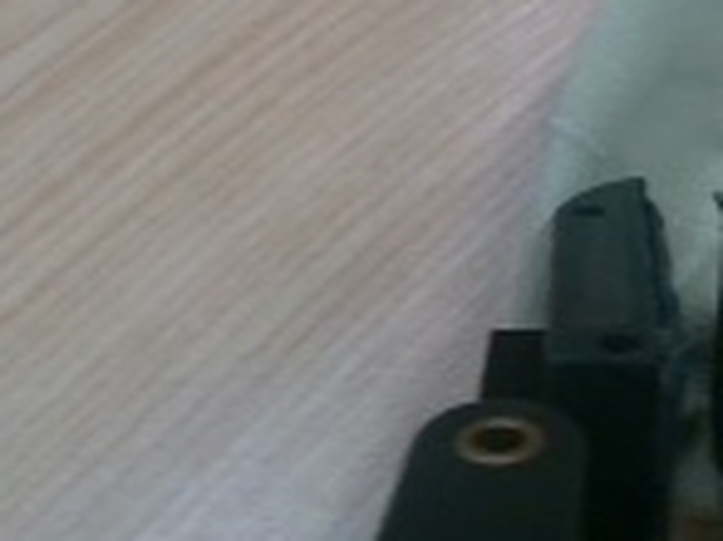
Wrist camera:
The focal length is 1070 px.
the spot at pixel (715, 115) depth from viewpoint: 105mm
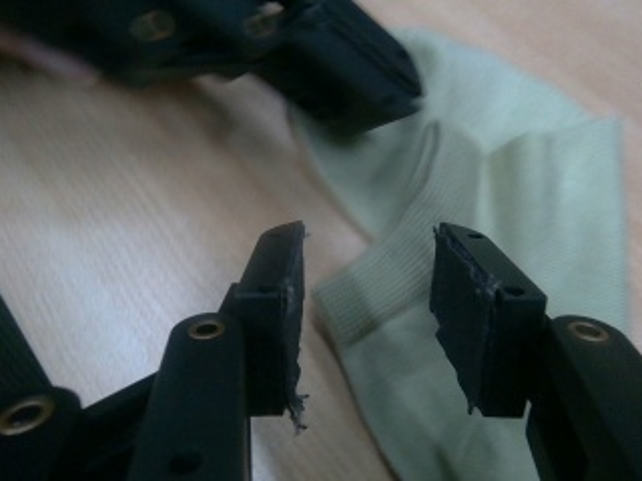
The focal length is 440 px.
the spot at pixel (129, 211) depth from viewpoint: 133mm
